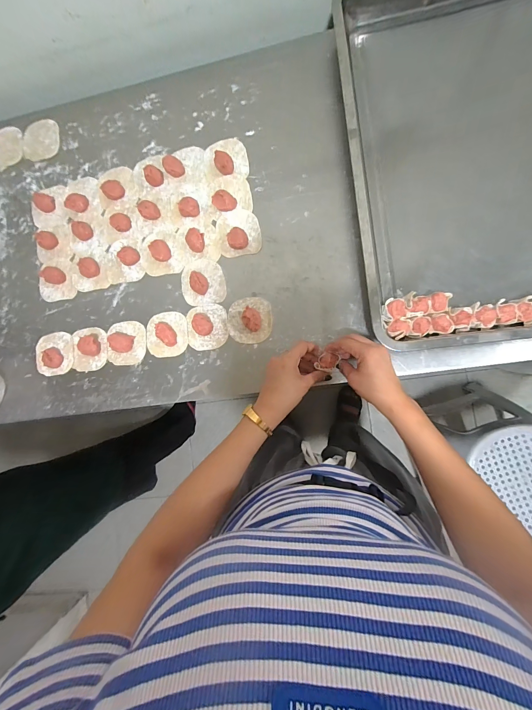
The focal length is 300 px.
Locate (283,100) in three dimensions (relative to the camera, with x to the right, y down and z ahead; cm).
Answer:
(3.1, -44.1, 51.3)

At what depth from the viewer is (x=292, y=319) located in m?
0.497

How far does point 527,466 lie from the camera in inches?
29.11

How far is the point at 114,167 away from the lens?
560 millimetres

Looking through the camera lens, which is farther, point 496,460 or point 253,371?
point 496,460

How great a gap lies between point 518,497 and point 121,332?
1001mm

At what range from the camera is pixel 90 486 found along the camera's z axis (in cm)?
71.3

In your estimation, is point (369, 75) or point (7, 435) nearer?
point (369, 75)

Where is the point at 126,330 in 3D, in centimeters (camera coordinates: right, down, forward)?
(-25.3, -4.4, 53.6)

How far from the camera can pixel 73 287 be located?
0.555 m

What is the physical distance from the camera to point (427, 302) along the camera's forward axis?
0.429 meters

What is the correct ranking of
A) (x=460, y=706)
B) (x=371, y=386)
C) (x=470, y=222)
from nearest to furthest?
(x=460, y=706) → (x=371, y=386) → (x=470, y=222)

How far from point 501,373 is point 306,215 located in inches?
45.37

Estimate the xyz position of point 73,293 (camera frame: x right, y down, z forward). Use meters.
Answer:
(-0.365, -0.117, 0.558)

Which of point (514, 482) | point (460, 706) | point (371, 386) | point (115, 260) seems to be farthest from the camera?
point (514, 482)

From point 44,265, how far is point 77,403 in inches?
10.68

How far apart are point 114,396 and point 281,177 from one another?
485mm

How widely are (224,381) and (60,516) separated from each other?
496 mm

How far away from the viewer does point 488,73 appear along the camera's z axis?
0.486 m

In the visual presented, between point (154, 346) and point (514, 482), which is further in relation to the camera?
point (514, 482)

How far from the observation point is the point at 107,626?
0.239m

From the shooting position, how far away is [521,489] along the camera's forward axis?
0.741 metres

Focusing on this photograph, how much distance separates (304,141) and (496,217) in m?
0.335
